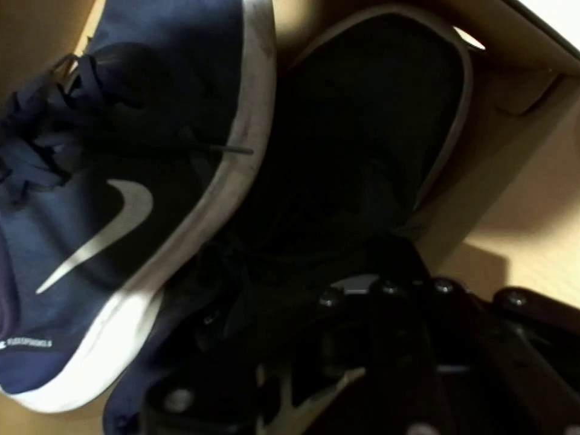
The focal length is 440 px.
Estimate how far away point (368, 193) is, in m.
0.235
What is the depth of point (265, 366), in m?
0.097
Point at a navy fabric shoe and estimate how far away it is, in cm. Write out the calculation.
Position in the image: (110, 183)
Edges: (6, 114), (199, 247)
Size in the image = √((199 − 6)² + (247 − 114)²) = 234 px
True size ≈ 11.4 cm
Distance = focal length × true size / size in the image = 440 × 11.4 / 234 = 21.4 cm
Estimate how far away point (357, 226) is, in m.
0.233
